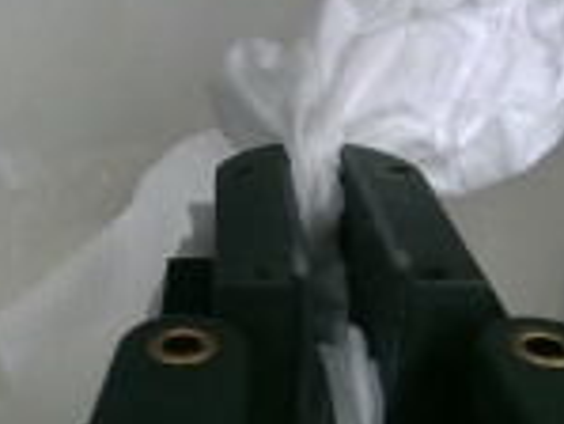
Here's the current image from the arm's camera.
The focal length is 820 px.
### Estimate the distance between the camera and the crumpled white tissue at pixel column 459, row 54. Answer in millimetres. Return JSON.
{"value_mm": 140}

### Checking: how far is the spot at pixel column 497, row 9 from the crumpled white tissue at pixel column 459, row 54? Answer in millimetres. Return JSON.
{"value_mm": 15}

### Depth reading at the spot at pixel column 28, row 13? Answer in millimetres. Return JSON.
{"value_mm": 244}

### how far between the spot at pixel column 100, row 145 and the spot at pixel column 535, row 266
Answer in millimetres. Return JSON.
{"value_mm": 154}

